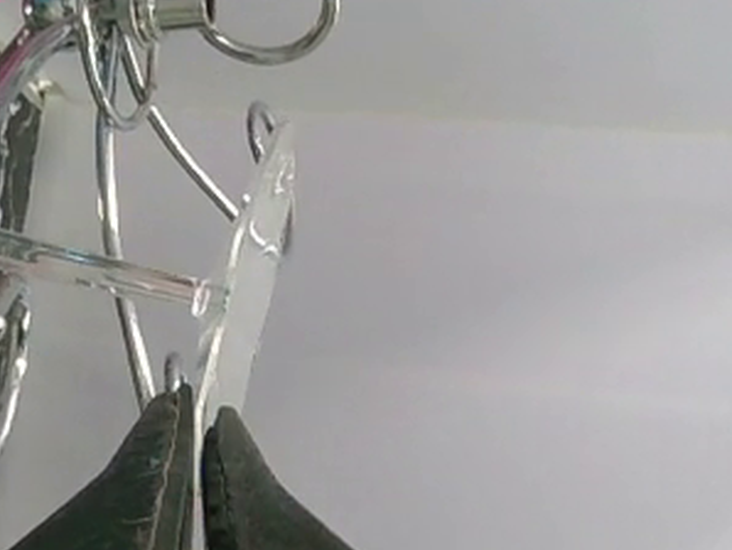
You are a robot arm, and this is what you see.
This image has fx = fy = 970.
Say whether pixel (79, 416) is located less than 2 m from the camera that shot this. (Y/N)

Y

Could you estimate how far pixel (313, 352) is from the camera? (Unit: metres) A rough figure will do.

Approximately 0.89 m

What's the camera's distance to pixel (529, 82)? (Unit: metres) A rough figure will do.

Approximately 0.84 m

